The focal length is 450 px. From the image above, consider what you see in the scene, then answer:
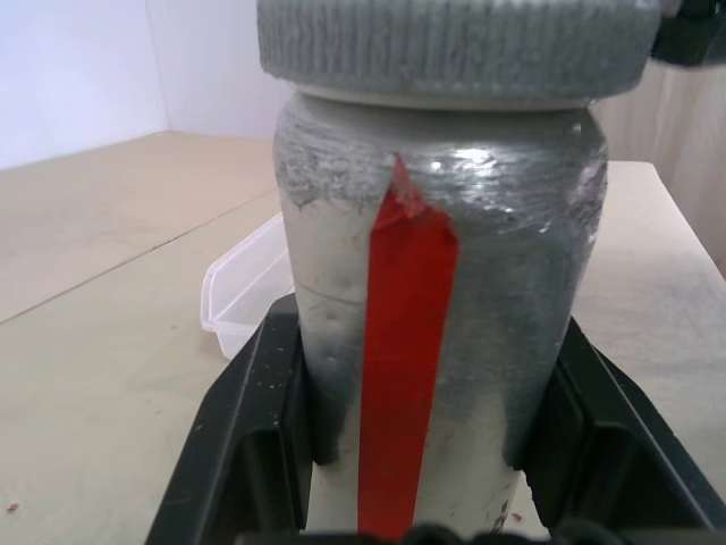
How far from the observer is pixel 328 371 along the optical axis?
6.5 cm

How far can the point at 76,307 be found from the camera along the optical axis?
273 mm

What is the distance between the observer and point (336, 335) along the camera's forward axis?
0.202 ft

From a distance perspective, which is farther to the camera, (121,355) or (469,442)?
(121,355)

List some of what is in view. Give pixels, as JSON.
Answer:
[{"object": "jar", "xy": [438, 295]}, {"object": "box", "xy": [244, 290]}]

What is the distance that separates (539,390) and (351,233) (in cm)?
3.7

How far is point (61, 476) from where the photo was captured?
162 mm

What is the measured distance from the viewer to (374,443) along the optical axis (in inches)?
2.59

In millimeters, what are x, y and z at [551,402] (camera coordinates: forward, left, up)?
(67, -28, -20)

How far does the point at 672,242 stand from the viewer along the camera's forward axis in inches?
13.72

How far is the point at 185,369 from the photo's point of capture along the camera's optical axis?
0.706 feet

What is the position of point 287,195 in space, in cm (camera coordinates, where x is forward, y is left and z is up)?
(6.1, 1.1, 1.1)

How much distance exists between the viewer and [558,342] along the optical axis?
0.214 ft

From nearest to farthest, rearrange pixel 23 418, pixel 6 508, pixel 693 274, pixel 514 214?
pixel 514 214 < pixel 6 508 < pixel 23 418 < pixel 693 274

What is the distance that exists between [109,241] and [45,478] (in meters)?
0.249

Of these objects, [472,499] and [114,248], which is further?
[114,248]

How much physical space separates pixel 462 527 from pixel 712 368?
20.2 cm

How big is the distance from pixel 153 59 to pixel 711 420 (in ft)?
2.937
